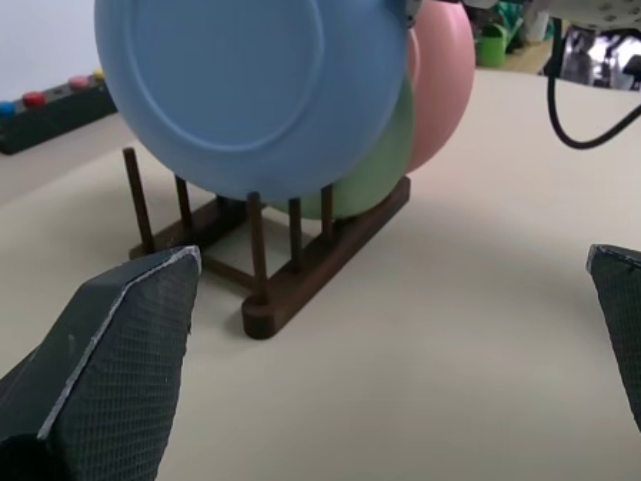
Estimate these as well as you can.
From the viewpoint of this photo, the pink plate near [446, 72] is 38.2 cm away.
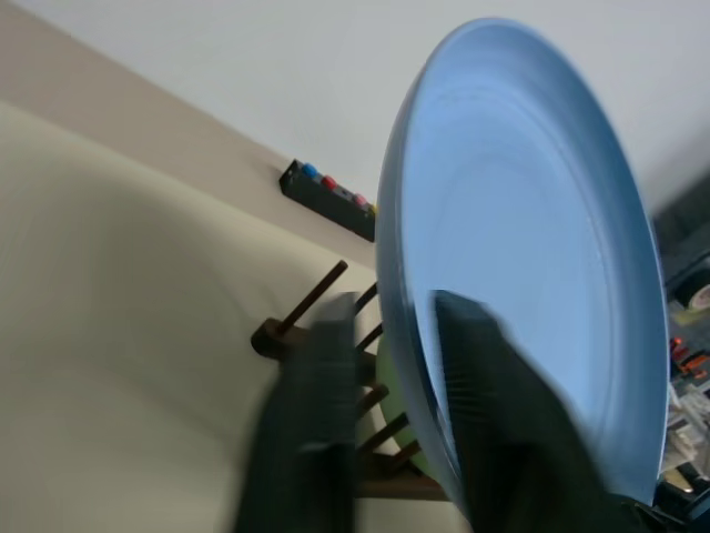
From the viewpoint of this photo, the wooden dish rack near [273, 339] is 32.5 cm away.
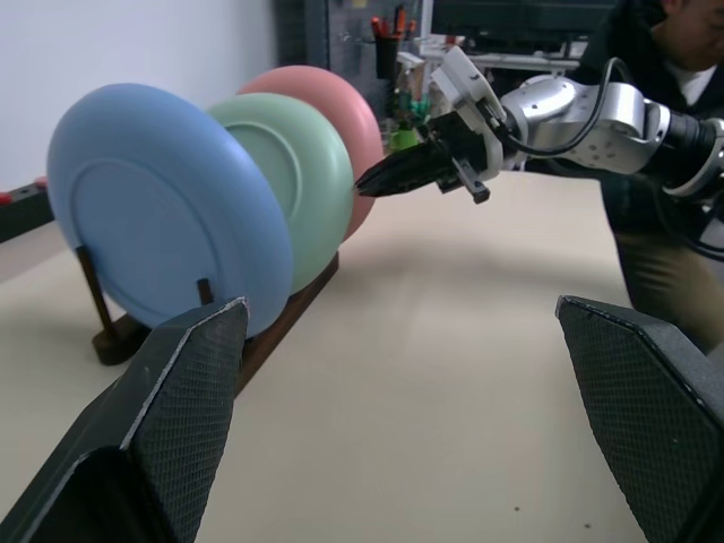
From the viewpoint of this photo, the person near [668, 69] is 88.1 cm away.
